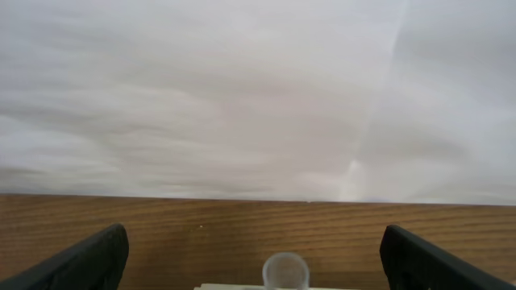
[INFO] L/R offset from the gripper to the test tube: 2.4 cm to the right
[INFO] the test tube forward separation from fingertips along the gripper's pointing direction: 8.7 cm
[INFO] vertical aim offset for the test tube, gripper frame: 12.9 cm down
